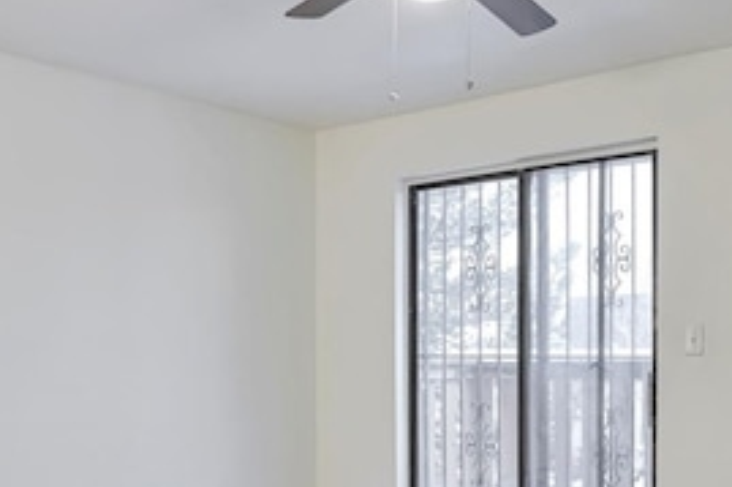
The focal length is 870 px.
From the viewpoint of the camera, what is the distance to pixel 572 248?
13.0 feet

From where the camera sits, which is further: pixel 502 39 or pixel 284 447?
pixel 284 447

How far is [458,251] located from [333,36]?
1.41 meters

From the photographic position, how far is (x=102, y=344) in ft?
13.5

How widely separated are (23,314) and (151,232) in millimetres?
684

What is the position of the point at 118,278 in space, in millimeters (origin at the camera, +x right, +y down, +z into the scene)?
(-1072, 180, 4201)

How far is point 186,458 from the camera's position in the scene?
171 inches

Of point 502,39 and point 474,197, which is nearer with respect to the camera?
point 502,39

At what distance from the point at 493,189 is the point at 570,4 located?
1427 mm

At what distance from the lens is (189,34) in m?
3.58

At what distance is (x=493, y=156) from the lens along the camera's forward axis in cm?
420

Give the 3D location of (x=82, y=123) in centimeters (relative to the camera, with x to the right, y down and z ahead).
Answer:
(-117, -49, 416)

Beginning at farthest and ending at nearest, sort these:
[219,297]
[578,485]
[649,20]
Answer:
[219,297], [578,485], [649,20]

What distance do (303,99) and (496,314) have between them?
1383 mm

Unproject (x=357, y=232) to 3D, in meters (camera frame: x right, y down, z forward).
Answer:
(-0.02, -0.05, 4.81)

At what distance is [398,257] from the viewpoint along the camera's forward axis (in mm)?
4613

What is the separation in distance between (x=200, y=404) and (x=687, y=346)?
7.77 feet

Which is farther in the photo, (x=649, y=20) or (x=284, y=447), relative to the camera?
(x=284, y=447)

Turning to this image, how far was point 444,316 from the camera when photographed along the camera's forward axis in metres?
4.53

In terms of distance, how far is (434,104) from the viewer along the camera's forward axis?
442 cm

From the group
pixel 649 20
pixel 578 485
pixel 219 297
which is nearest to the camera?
pixel 649 20

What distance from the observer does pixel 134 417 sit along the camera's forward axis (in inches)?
165

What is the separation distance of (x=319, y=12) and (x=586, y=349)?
6.52 feet
